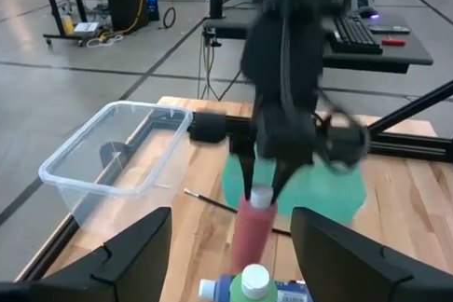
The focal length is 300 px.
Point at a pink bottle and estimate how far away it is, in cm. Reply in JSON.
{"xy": [255, 214], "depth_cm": 37.2}
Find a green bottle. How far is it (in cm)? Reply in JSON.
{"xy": [253, 290], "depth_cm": 29.0}
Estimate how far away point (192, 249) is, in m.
0.519
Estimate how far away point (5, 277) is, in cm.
144.5
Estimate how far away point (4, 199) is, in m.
1.872
